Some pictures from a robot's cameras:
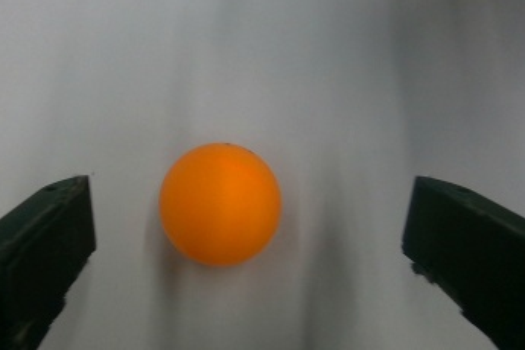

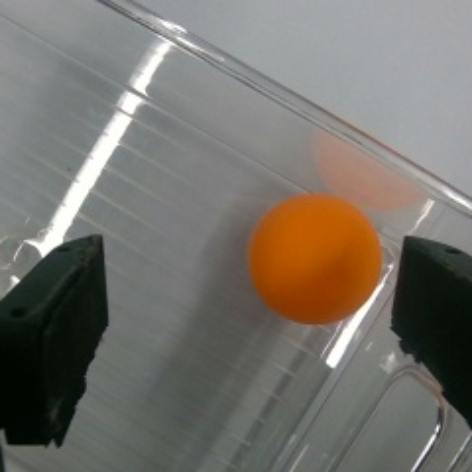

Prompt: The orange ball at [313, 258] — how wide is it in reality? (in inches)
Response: Roughly 1.6 inches.

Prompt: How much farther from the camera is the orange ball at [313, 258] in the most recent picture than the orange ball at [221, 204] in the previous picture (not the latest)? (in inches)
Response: 1.1 inches.

